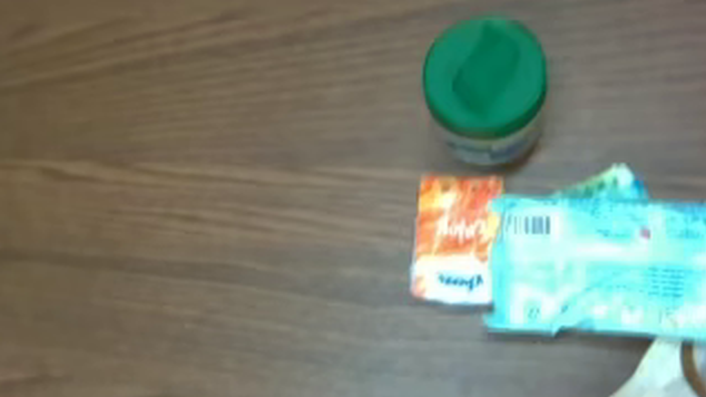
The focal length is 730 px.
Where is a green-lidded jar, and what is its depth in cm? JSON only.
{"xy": [486, 63], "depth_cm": 39.1}
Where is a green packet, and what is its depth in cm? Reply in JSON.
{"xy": [604, 264], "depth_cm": 38.8}
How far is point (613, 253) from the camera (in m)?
0.39
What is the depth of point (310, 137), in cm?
50.6
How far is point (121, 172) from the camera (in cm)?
55.3
